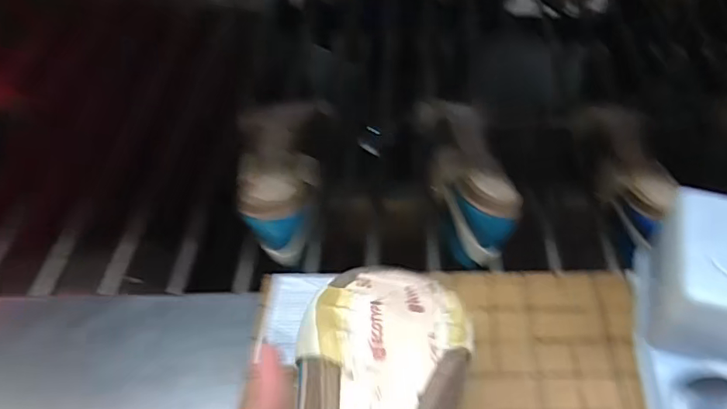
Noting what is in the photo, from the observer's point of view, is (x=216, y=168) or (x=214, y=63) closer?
(x=216, y=168)

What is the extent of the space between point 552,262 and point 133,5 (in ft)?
2.542

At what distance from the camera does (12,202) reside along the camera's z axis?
2.109 ft

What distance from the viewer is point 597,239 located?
53.0cm

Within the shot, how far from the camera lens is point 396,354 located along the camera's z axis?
0.852 feet

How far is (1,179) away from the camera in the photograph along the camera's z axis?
2.134ft

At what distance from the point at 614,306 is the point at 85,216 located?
56.5 centimetres

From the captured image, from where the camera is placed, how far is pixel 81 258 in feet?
1.967

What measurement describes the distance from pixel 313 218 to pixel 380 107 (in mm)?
518

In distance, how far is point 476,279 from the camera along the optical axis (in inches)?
18.11

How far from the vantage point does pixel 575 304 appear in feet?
1.421

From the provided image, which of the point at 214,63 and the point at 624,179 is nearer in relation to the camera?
the point at 624,179

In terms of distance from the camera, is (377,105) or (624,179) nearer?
(624,179)

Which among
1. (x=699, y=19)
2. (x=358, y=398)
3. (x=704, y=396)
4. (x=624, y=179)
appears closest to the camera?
(x=358, y=398)

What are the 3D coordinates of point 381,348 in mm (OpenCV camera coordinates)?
(11, 73, 260)

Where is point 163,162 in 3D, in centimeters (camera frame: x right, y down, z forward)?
(-23.5, -4.9, 68.0)

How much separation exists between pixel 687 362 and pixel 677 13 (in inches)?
33.97

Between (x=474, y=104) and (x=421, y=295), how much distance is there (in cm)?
66.1

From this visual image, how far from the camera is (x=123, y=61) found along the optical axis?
800 mm

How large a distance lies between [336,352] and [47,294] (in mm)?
442

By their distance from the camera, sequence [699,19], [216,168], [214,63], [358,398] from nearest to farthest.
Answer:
[358,398]
[216,168]
[214,63]
[699,19]

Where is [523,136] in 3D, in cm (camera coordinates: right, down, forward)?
(22.6, -9.5, 69.8)

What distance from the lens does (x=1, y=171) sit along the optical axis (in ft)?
2.146
